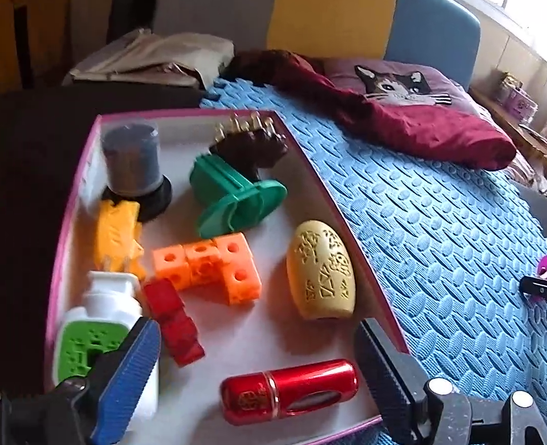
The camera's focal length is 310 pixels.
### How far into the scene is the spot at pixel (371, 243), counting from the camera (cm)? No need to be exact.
About 26 centimetres.

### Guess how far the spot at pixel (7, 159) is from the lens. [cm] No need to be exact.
About 28 centimetres.

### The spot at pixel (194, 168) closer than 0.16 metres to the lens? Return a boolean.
False

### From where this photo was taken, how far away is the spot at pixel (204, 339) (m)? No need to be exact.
About 0.17 metres.

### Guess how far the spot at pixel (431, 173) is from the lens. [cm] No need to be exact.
About 38 centimetres.

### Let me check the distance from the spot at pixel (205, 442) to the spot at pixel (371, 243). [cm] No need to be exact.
About 20 centimetres.

